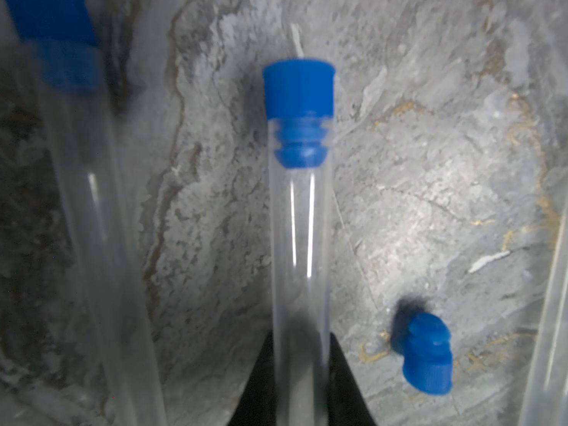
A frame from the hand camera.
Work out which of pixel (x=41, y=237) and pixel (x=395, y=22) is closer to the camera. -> pixel (x=395, y=22)
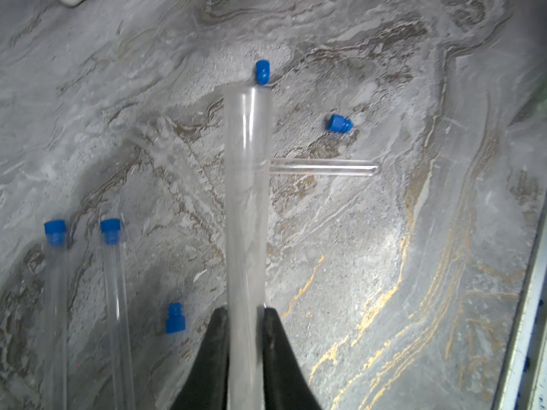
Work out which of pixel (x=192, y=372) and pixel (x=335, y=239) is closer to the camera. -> pixel (x=192, y=372)
